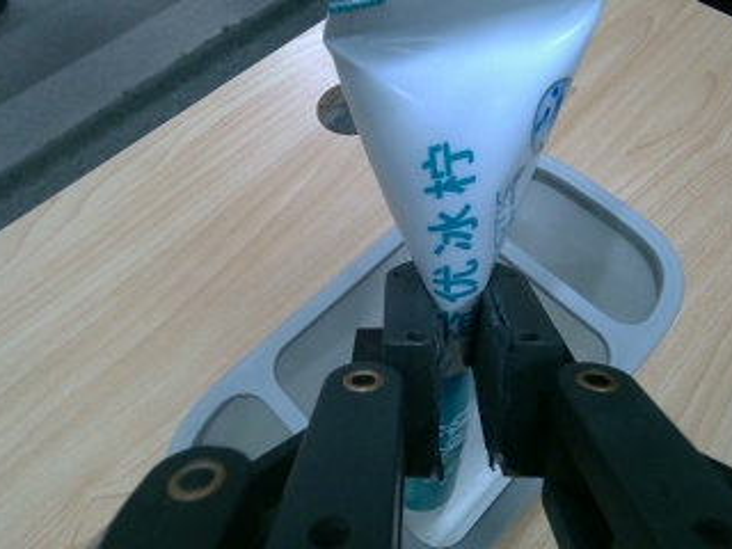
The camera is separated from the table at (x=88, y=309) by 28.2 cm.
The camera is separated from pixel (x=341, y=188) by 30.3 cm.
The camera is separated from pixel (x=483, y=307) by 9.2 cm.
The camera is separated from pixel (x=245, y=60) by 125.8 cm.
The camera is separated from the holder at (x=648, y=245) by 14.4 cm.
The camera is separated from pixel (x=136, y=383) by 25.9 cm.
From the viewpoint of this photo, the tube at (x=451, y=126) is 6.9 cm away.
